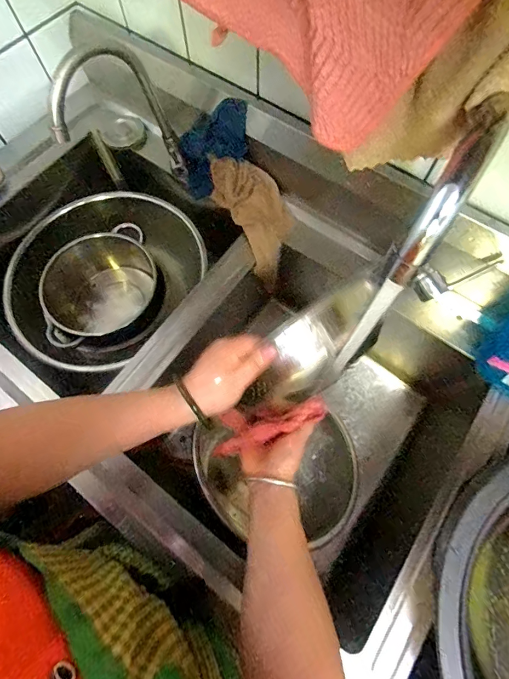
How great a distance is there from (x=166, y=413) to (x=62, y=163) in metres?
0.623

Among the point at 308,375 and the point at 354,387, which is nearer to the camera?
the point at 308,375

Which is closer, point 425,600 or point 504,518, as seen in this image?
point 425,600

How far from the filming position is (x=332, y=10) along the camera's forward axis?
0.246 metres

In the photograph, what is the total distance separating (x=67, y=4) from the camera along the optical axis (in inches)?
24.69

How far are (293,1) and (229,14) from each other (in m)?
0.058

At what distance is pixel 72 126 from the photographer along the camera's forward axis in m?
0.726

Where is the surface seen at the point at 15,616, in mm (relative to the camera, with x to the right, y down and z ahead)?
(-126, 143, 222)

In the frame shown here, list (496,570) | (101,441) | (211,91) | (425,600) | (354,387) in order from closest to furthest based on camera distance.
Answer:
(101,441) < (425,600) < (496,570) < (211,91) < (354,387)

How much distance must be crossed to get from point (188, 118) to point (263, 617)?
746mm

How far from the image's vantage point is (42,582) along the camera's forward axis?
24.6 centimetres

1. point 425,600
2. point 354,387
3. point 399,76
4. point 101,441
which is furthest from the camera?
point 354,387

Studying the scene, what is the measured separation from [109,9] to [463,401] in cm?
97.8

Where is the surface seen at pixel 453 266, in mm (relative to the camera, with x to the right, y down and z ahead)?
(308, -118, 584)

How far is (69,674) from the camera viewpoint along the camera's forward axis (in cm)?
21.2

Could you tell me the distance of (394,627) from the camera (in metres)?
0.489

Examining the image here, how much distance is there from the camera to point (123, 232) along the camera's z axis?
2.489 ft

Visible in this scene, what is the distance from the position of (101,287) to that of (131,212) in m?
0.179

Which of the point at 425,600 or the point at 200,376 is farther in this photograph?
the point at 425,600

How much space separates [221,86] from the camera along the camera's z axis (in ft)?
2.078

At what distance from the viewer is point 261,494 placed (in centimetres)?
45.0

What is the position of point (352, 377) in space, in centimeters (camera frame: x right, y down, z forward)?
(20.5, 7.2, 82.0)

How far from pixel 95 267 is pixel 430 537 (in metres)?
0.763
